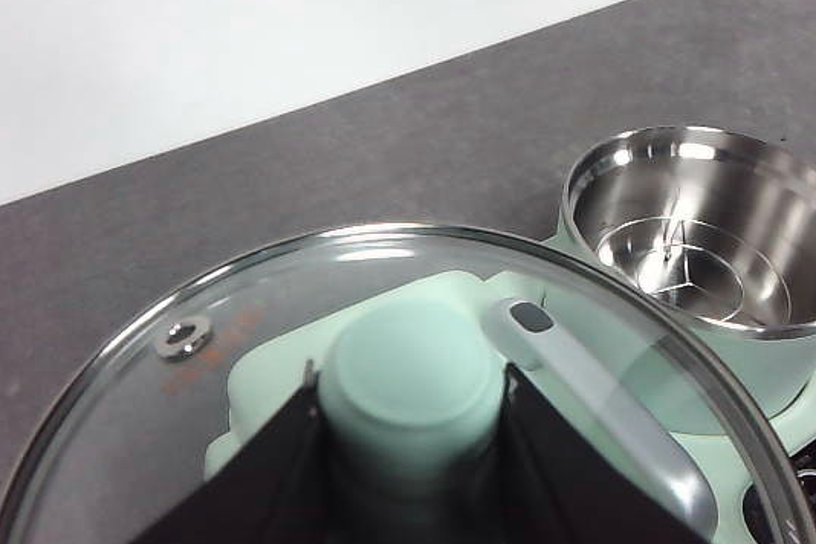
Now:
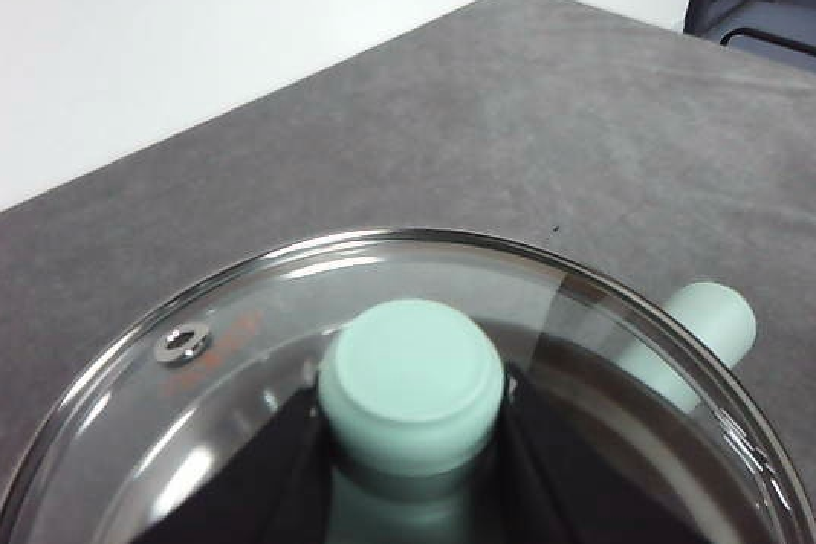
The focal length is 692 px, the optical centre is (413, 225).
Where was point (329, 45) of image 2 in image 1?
out of view
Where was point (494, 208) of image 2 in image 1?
[736, 119]
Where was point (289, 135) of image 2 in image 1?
[584, 50]
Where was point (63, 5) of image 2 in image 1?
out of view
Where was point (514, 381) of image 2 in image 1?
on the gripper
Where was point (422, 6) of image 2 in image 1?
out of view
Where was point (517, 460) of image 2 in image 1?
on the gripper
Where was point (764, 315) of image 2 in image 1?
out of view
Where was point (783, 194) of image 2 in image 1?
out of view
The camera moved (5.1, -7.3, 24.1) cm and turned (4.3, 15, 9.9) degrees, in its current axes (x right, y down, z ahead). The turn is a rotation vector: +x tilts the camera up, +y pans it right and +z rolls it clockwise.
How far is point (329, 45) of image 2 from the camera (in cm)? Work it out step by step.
Match in image 1: out of view, so can't triangulate
Depth by eye ≈ 63.6 cm
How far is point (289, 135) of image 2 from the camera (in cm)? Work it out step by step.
Match in image 1: (584, 50)
Lens distortion: small
Corrected for the turn = (584, 50) rotated by (-4.3, -15, -9.9) degrees = (372, 98)
Disparity in x = 372 - 289 = 83 px
Pixels from centre = 372 - 413 = -41 px
Depth = (focal length × move right - pixels from centre × move ahead) / disparity = (692 × 5.1 - (-41) × 24.1) / 83 = (3529.2 - (-988.1)) / 83 = 4517.3 / 83 = 54.4 cm
